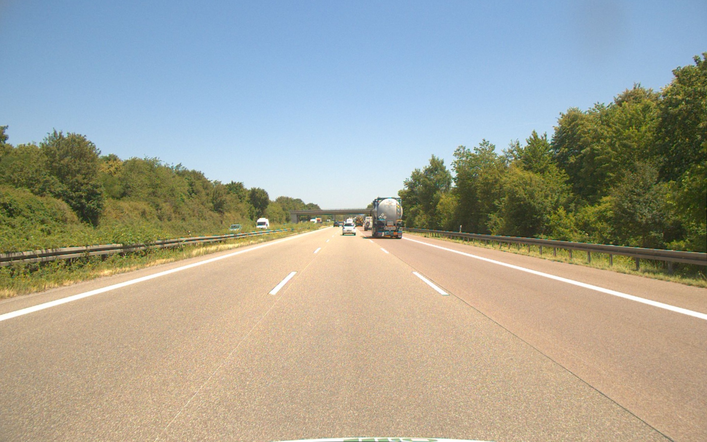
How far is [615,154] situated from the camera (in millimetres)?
40768

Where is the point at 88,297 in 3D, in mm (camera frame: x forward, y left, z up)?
(12059, 5486, -1554)

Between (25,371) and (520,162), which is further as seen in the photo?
(520,162)

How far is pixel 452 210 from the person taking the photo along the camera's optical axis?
75.3 metres

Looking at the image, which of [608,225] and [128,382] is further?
[608,225]

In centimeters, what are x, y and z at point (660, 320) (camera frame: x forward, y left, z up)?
(943, -477, -156)

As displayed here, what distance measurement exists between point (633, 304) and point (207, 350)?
8222 millimetres

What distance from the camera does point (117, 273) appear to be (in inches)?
708

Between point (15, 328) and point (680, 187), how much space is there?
19.1m

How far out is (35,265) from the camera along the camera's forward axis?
592 inches

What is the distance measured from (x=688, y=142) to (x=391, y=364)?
37.1m

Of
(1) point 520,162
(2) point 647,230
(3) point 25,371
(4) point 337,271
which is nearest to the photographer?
(3) point 25,371

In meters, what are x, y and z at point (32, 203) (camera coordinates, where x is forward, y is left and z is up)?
(60.66, 33.29, 1.34)

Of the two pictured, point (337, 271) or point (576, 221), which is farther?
point (576, 221)

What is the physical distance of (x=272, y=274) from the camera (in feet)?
57.3

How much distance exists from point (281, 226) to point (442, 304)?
200ft

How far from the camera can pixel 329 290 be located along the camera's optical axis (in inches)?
527

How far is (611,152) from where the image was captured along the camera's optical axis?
134 feet

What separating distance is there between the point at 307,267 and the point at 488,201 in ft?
122

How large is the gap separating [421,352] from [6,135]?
58.4 m

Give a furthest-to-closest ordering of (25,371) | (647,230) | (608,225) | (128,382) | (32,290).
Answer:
(608,225)
(647,230)
(32,290)
(25,371)
(128,382)

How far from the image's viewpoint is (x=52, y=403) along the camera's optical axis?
4910mm

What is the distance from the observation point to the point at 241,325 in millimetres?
8721
